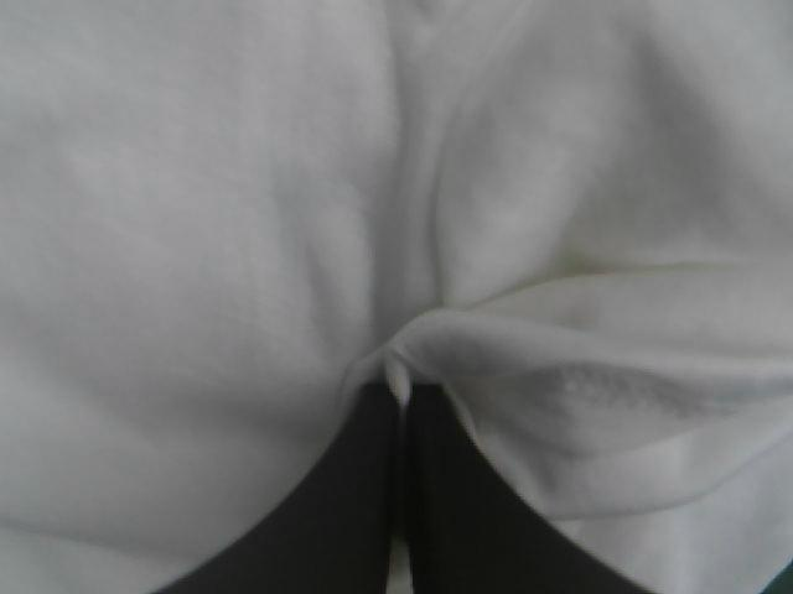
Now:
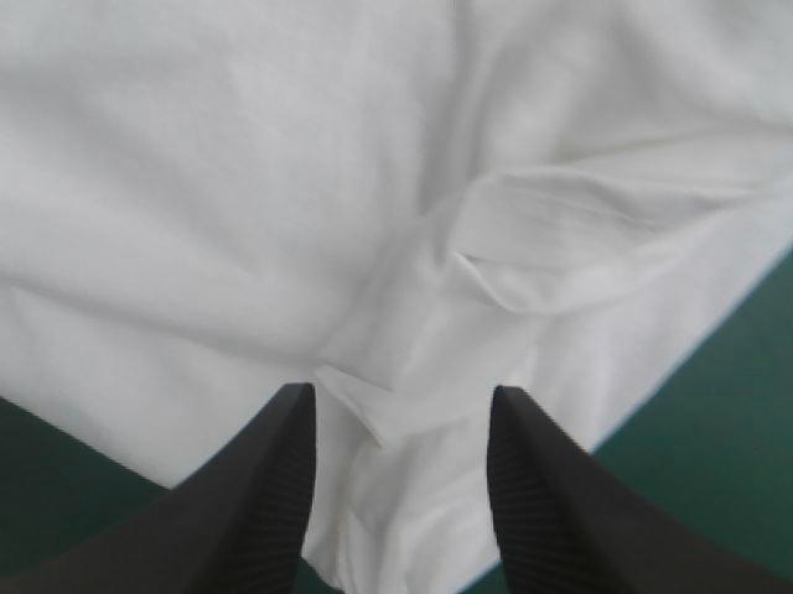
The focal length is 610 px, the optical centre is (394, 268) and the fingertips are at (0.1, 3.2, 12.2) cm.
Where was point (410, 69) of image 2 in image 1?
[333, 139]
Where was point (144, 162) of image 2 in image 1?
out of view
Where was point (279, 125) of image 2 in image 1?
[156, 230]
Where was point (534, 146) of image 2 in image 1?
[522, 254]
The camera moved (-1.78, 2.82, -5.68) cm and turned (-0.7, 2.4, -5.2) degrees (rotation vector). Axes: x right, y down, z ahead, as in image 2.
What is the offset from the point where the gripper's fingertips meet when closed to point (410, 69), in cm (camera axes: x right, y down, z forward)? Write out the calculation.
In image 1: (333, 139)
Lens distortion: small
Corrected for the turn = (333, 139) rotated by (0.7, -2.4, 5.2) degrees = (319, 124)
Shift in x = 319 - 410 = -91 px
Pixels from centre = 319 - 394 = -75 px
Depth = (focal length · move right - pixels from centre · move ahead) / shift = (610 · (-1.78) - (-75) · (-5.68)) / (-91) = (-1085.8 - 426) / (-91) = -1511.8 / (-91) = 16.6 cm
Right of the camera = (x - centre x) · depth / focal length = (410 - 394) · 16.6 / 610 = 0.4 cm
Down from the camera = (y - centre y) · depth / focal length = (69 - 268) · 16.6 / 610 = -5.4 cm
From the fingertips = (right, down, depth) - fingertips = (0.4, -5.4, 16.6) - (0.1, 3.2, 12.2) = (0.3, -8.6, 4.4) cm
Between the fingers? no
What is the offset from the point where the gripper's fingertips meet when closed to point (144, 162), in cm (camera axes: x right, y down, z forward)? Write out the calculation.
In image 1: out of view, so can't triangulate
Depth by eye ≈ 18.2 cm
Right of the camera = (x - centre x) · depth / focal length = (144 - 394) · 18.2 / 610 = -7.5 cm
Down from the camera = (y - centre y) · depth / focal length = (162 - 268) · 18.2 / 610 = -3.2 cm
From the fingertips = (right, down, depth) - fingertips = (-7.5, -3.2, 18.2) - (0.1, 3.2, 12.2) = (-7.6, -6.4, 6.0) cm
Between the fingers? no
